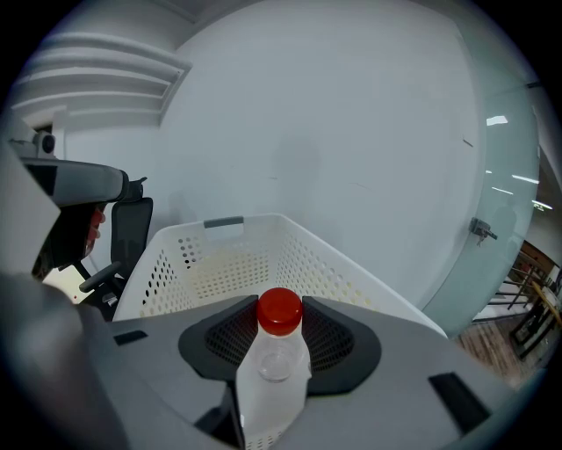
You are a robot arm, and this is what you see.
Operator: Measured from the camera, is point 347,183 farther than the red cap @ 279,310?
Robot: Yes
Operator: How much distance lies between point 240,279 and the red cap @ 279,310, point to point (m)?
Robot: 0.257 metres
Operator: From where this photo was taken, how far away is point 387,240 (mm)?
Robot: 599 millimetres
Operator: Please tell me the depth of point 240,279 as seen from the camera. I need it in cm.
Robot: 32.3 centimetres
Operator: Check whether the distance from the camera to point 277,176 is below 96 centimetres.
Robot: Yes
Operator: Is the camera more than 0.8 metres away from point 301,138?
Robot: No
